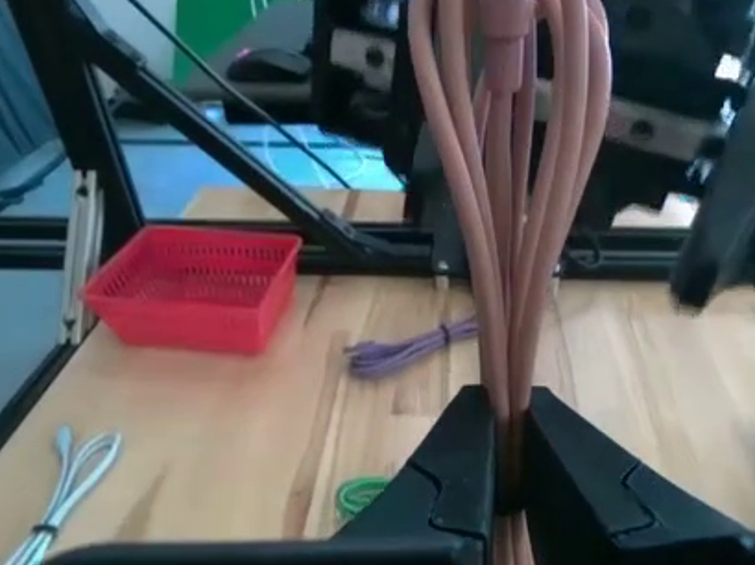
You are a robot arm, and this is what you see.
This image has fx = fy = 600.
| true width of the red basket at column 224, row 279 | 16 centimeters. |
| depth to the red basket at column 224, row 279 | 57 centimeters. |
